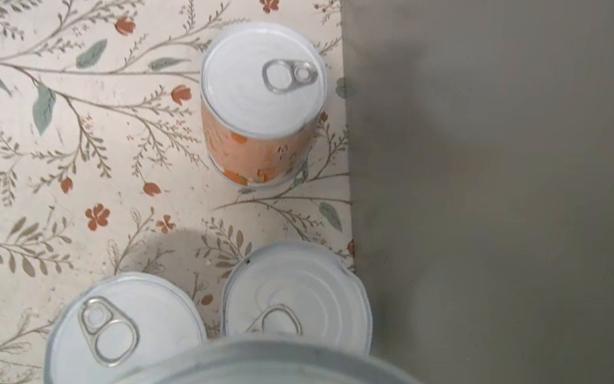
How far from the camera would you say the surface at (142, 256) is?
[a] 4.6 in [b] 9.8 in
[b]
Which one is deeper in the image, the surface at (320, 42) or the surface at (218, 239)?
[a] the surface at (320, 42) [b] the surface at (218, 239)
[a]
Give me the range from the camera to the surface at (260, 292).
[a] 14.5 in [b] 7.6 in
[b]
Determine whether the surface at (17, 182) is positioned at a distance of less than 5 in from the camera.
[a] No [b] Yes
[a]
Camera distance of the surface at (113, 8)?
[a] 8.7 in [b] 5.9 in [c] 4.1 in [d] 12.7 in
[d]
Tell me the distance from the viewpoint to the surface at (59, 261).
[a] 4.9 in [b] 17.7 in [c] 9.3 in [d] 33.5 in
[c]
